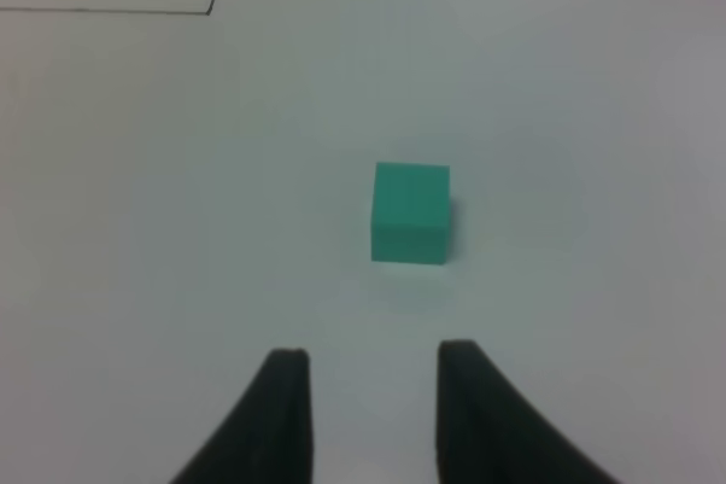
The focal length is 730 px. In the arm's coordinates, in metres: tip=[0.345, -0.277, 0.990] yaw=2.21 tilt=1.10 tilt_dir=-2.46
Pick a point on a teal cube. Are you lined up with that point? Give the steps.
Teal cube: pixel (410, 200)
Where the gripper would land, going straight down: below the image
Gap right in the image ≈ 0.024 m
Gap up in the image ≈ 0.189 m
Image right, in the arm's axes = (cos(yaw), sin(yaw)) = (cos(2.21), sin(2.21)) = (-0.597, 0.803)
Image up, in the arm's axes = (-sin(yaw), cos(yaw)) = (-0.803, -0.597)
Move = gap right × image right + gap up × image up = 0.024 × (-0.597, 0.803) + 0.189 × (-0.803, -0.597) = (-0.166, -0.094) m
Target = tip + move = (0.345, -0.277) + (-0.166, -0.094) = (0.179, -0.371) m
Distance to move = √((-0.166)² + (-0.094)²) = 0.191 m
Lined up (within 0.02 m)? 0.191 ≥ 0.02, so no
